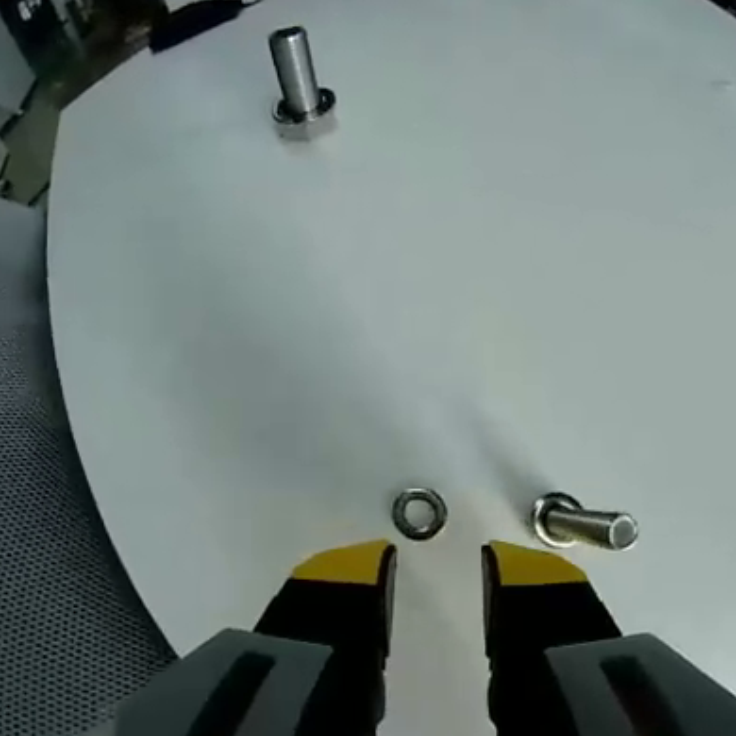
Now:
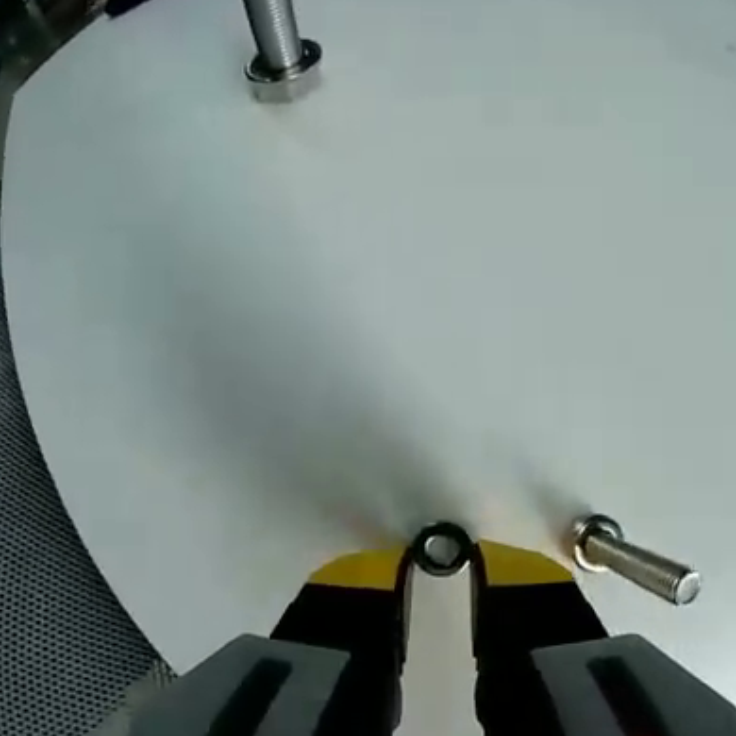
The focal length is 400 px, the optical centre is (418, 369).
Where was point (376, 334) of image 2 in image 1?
[374, 335]
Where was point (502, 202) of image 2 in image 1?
[488, 226]
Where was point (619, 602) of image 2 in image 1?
hidden
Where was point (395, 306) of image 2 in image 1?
[391, 312]
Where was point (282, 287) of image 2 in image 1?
[296, 295]
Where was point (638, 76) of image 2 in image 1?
[622, 110]
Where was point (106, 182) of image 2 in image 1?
[146, 201]
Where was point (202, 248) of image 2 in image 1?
[230, 260]
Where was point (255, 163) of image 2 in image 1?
[278, 192]
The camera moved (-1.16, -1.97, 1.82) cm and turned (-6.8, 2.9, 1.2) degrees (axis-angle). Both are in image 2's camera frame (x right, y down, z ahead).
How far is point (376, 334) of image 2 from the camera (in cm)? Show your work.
In image 1: (374, 335)
Lens distortion: small
With the camera's turn undone = (374, 335) rotated by (6.8, -2.9, -1.2) degrees = (351, 287)
Parallax in y = 287 - 334 = -47 px
Pixels from centre = 287 - 369 = -82 px
Depth = (focal length * move down - pixels from centre * move ahead) / parallax = (400 * (-1.97) - (-82) * 1.82) / (-47) = (-788 - (-149.24)) / (-47) = -638.76 / (-47) = 13.6 cm
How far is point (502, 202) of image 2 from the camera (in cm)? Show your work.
In image 1: (488, 226)
Lens distortion: too large to triangulate
Estimated depth ~ 14.5 cm
